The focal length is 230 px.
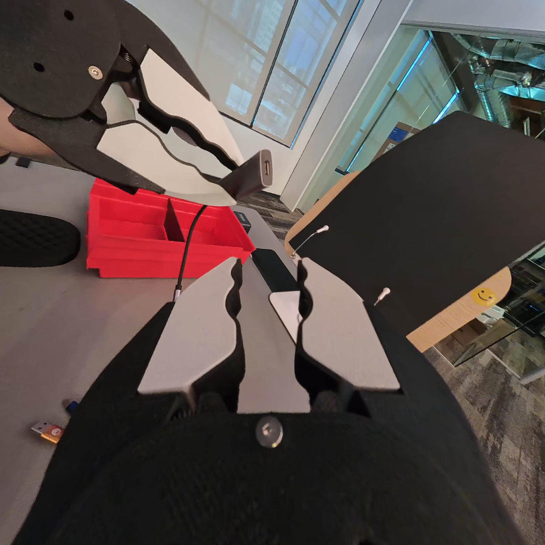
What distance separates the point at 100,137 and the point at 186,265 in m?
0.347

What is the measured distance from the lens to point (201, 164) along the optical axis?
2.881 meters

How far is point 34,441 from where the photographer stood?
23.2 centimetres

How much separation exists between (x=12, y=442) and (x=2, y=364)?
9.1cm

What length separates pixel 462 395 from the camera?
76.33 inches

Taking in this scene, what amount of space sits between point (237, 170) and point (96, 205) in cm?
42.9

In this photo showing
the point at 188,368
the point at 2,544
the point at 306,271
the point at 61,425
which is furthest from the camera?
the point at 61,425

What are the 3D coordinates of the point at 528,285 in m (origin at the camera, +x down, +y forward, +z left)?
(0.272, 4.711, -5.284)

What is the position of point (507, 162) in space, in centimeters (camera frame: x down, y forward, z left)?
(-18.0, 37.5, -38.5)

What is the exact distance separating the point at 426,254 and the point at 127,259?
49.3cm

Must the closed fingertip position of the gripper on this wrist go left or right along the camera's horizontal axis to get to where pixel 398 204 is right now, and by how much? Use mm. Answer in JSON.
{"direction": "right", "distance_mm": 230}

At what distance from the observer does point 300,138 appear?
3.290 metres

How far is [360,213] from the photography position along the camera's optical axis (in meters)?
0.446

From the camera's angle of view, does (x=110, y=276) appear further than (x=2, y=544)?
Yes

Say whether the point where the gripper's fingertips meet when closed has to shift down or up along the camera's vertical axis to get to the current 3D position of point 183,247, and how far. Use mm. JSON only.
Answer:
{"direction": "up", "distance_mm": 39}

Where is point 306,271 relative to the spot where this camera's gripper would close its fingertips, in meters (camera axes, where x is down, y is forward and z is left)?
(0.006, -0.031, -0.018)

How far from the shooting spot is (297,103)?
301.6cm

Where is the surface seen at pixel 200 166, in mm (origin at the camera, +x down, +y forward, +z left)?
(-1341, 2893, 907)

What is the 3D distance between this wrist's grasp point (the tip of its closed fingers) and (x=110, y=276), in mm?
384

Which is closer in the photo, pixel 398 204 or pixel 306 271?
pixel 306 271

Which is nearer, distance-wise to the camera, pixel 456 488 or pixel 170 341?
pixel 456 488

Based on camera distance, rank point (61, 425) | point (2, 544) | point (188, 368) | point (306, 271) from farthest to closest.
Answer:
1. point (61, 425)
2. point (2, 544)
3. point (306, 271)
4. point (188, 368)

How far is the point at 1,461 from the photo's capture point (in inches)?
8.41

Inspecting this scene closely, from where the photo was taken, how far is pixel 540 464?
172.4cm

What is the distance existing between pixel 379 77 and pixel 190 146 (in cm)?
252.9

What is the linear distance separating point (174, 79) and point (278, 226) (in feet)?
9.287

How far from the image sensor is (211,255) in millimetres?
466
